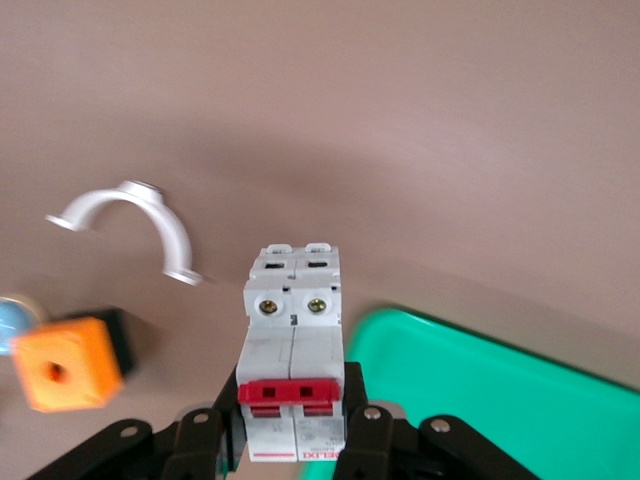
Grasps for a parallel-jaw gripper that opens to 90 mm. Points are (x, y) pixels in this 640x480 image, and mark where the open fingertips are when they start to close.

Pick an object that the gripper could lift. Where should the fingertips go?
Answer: [[139, 213], [151, 174]]

